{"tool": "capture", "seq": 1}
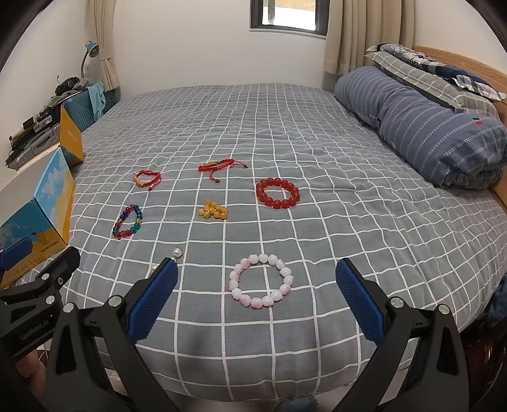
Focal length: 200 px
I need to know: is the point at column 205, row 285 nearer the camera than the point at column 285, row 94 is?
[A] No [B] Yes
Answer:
B
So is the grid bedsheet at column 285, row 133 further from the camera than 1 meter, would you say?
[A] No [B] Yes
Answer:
A
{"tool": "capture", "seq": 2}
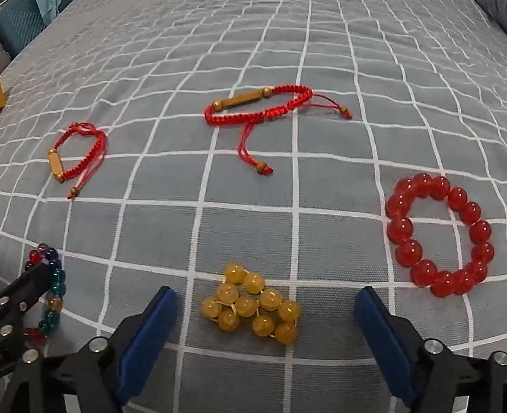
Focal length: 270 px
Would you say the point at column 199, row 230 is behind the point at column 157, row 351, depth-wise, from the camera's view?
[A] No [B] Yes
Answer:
B
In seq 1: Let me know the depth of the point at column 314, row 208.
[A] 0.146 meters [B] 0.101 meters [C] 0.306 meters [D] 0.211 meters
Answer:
C
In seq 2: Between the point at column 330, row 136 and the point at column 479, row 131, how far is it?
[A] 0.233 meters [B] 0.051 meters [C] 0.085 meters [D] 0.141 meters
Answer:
D
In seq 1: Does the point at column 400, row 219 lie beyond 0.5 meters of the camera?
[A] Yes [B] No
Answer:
B
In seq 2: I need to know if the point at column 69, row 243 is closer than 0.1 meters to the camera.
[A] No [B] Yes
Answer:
A
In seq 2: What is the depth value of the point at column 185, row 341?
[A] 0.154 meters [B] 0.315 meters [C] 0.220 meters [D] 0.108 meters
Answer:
D
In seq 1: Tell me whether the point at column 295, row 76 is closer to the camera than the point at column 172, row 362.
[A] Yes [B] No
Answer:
B
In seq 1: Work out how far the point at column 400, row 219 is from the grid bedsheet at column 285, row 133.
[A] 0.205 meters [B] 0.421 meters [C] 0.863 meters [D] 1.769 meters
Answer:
B
